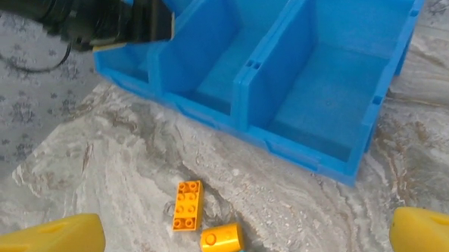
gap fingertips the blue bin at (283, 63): 0.337 m
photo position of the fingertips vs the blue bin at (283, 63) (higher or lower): lower
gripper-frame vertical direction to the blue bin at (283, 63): down
